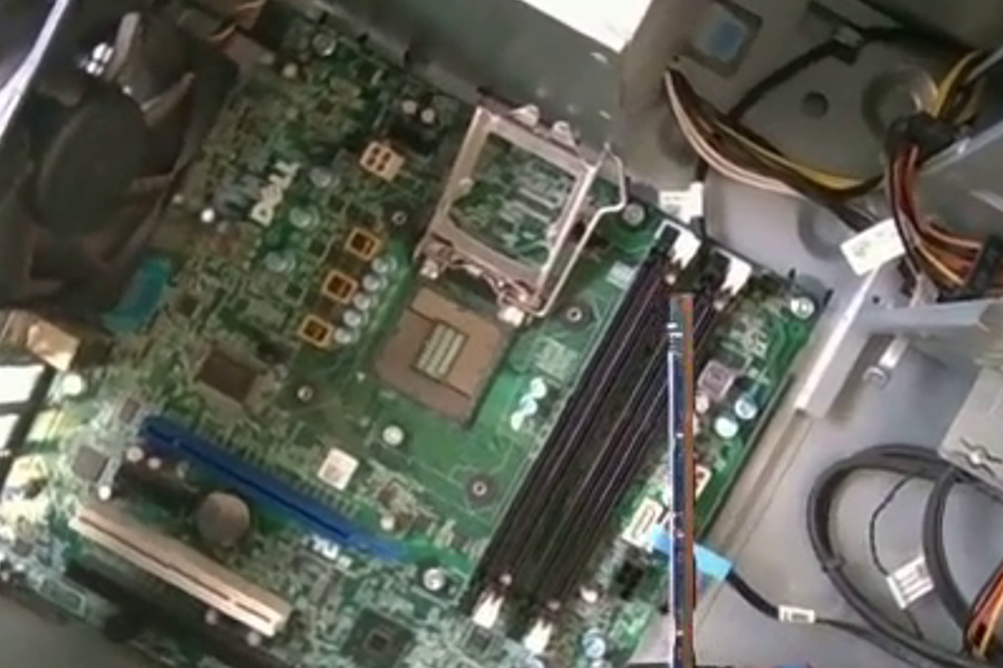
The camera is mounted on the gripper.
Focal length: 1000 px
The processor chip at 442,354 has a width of 0.04 metres.
